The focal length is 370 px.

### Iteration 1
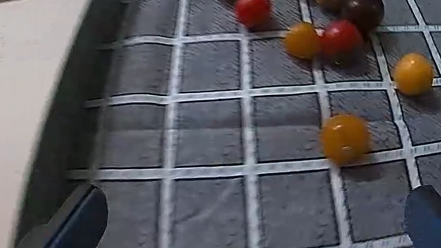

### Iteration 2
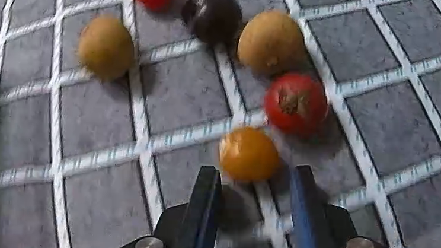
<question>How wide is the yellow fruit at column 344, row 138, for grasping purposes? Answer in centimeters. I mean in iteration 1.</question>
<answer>2.3 centimeters</answer>
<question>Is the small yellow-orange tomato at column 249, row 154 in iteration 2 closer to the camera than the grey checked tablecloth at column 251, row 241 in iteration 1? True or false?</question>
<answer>true</answer>
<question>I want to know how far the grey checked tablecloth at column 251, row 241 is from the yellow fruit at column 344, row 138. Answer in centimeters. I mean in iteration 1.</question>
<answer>6.1 centimeters</answer>
